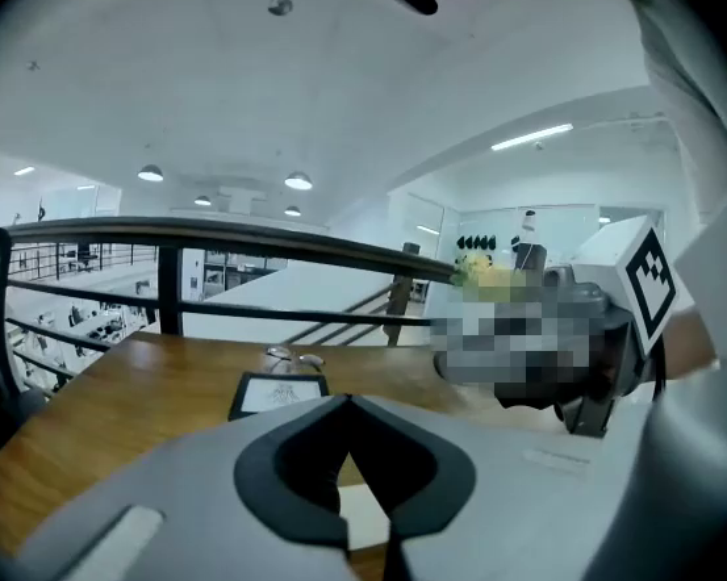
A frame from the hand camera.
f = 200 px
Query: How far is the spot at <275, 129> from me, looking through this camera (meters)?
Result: 2.869 meters
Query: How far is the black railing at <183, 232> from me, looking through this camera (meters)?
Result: 0.363 meters
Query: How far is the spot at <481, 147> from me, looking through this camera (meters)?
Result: 1.425 meters
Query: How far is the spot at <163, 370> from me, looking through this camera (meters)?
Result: 0.235 meters
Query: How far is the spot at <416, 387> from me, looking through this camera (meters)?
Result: 0.393 meters
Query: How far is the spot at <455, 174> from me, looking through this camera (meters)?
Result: 3.173 meters
